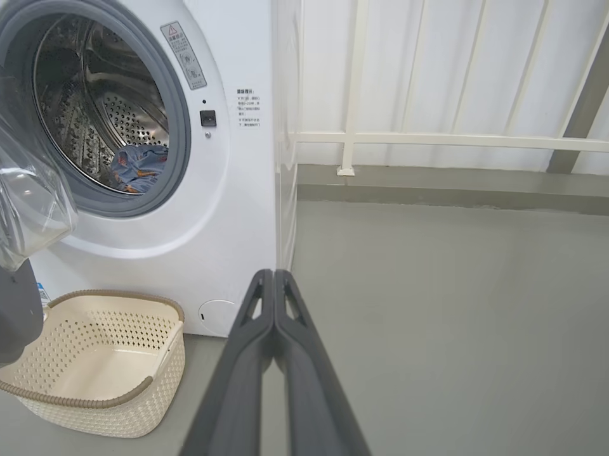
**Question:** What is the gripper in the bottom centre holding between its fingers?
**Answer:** Nothing

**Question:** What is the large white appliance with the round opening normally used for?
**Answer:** It is used for washing clothes.

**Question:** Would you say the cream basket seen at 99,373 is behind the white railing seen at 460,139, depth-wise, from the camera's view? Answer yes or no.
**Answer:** No.

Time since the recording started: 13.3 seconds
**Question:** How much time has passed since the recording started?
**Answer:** 13.3 seconds

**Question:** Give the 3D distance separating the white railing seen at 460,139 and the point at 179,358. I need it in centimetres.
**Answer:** 105.6

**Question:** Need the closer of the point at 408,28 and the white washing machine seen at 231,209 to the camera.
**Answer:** white washing machine seen at 231,209

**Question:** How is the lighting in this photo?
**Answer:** Bright and even

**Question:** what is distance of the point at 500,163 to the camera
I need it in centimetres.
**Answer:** 118.5

